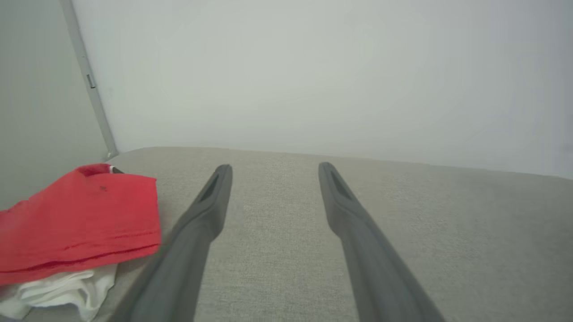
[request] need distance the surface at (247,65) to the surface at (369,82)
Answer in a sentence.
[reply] The estimated distance from the surface at (369,82) to the surface at (247,65) is 311 millimeters.
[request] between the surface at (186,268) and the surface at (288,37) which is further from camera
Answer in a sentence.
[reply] From the camera's viewpoint, the farther of the surface at (186,268) and the surface at (288,37) is the surface at (288,37).
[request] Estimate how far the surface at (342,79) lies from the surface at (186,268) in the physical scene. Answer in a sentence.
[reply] Measured in 3D, the distance from the surface at (186,268) to the surface at (342,79) is 568 millimeters.
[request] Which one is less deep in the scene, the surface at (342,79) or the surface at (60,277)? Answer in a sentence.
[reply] Of the surface at (342,79) and the surface at (60,277), nearest the camera position is the surface at (60,277).
